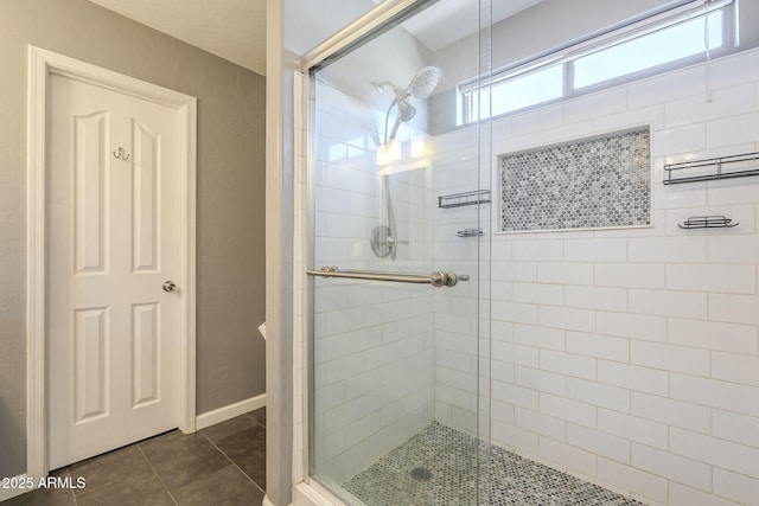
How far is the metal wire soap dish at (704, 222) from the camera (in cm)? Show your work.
Endpoints: (677, 224), (738, 222)
Actual span ≈ 24.2 cm
Span in pixels = √((738 - 677)² + (224 - 222)²) = 61 px
Focal length ≈ 330 px
Distance = focal length × actual span / span in pixels = 330 × 24.2 / 61 = 130.9 cm
